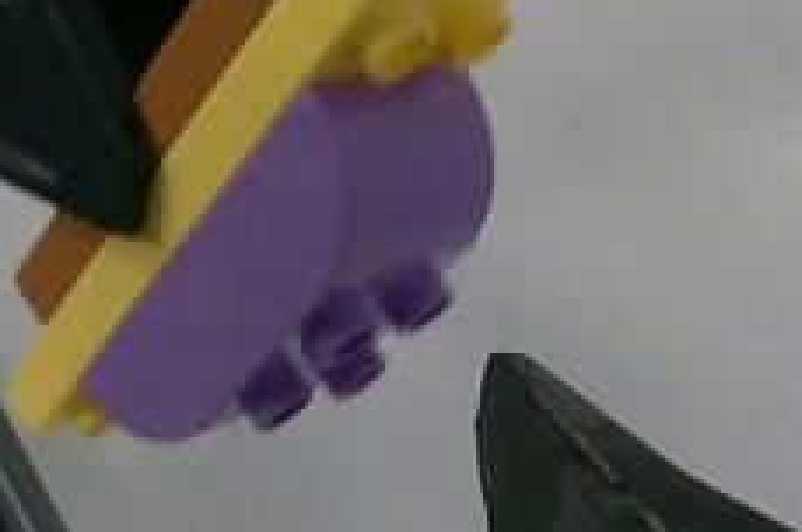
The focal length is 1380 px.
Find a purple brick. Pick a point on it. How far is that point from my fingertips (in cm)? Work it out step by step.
Where the fingertips would meet: pixel (195, 377), depth ~ 14.9 cm
Purple brick: pixel (323, 250), depth ~ 15.8 cm
Forward = object depth - fingertip depth = 15.8 - 14.9 = 0.9 cm
Right of the fingertips ~ 1.4 cm
Down from the fingertips ~ -1.3 cm
Distance = sqrt(forward**2 + right**2 + down**2) = sqrt(0.9**2 + 1.4**2 + (-1.3)**2) = 2.1 cm
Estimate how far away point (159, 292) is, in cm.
17.5
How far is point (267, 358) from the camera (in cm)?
16.8
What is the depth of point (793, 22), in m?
0.39
